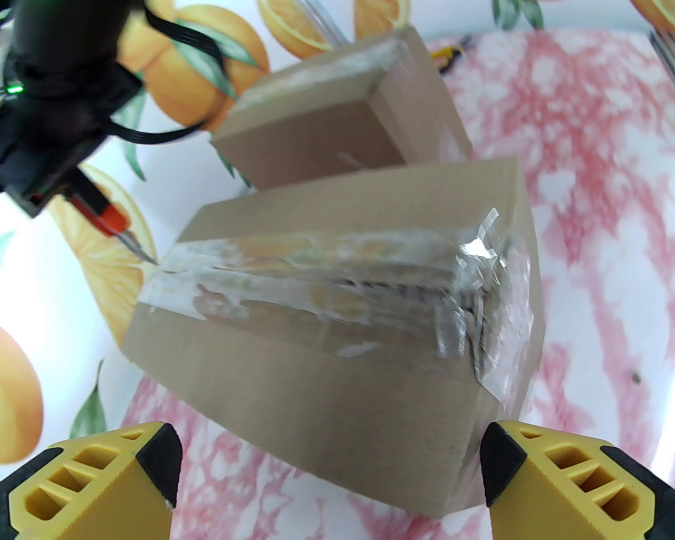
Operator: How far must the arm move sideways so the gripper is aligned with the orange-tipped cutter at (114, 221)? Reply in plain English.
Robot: To line the gripper up with the orange-tipped cutter at (114, 221), it needs to move 4.9 inches left.
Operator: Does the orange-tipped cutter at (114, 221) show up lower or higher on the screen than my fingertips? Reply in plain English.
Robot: The orange-tipped cutter at (114, 221) is higher in the image.
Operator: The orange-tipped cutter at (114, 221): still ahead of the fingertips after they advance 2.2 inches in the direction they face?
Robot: yes
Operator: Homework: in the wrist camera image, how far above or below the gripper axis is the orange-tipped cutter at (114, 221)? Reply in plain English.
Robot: Measured in the wrist cam image, the orange-tipped cutter at (114, 221)'s vertical distance from the end effector's aim line is 1.0 inches up.
